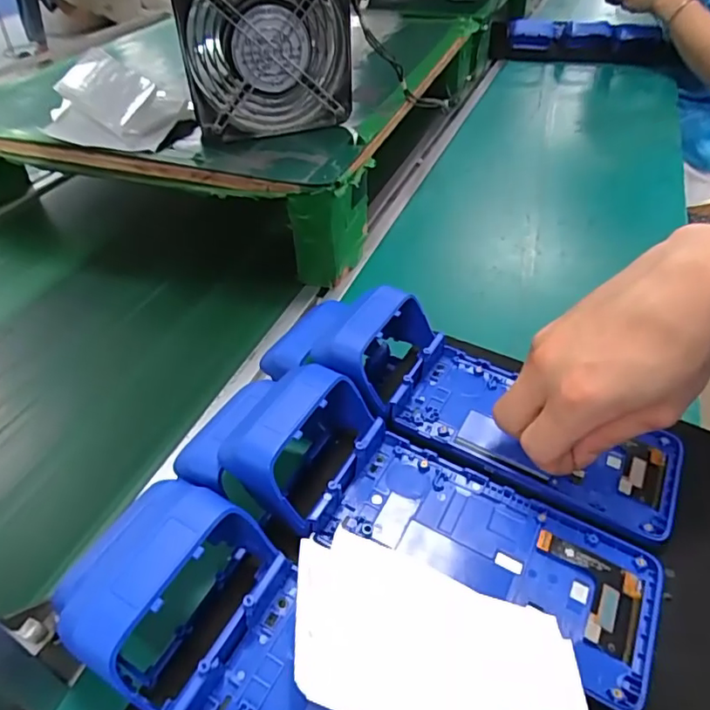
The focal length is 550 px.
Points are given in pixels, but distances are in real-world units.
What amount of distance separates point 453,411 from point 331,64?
1.214 feet

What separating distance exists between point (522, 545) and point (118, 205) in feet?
1.841

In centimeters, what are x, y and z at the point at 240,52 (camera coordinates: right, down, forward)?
(-10.1, -26.7, 47.6)

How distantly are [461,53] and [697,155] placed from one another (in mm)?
549

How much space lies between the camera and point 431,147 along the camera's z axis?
77.8 cm

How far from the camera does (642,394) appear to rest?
10.38 inches

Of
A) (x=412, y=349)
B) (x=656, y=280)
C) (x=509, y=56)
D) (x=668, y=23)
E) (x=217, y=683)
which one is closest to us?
(x=217, y=683)

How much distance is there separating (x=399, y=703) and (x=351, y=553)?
1.94 inches

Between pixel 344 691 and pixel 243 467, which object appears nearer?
pixel 344 691

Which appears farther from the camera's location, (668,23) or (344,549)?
(668,23)

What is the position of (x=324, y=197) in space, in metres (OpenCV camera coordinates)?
(-0.025, -0.133, 0.458)

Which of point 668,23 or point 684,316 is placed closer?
point 684,316

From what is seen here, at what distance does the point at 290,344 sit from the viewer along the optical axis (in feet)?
1.259

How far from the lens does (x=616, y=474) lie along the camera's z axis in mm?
327

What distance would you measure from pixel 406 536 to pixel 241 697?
0.107 meters

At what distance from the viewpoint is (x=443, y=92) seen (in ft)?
2.691

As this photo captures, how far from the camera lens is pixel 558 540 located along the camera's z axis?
295mm

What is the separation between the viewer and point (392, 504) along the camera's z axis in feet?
1.011

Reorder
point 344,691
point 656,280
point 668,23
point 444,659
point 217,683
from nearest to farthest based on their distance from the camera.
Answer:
point 344,691
point 444,659
point 217,683
point 656,280
point 668,23

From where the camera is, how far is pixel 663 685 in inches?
10.03

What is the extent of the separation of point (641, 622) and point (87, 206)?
673 mm

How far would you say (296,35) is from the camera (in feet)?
1.589

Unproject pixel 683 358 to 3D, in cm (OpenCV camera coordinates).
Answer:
(15.6, 0.2, 26.2)
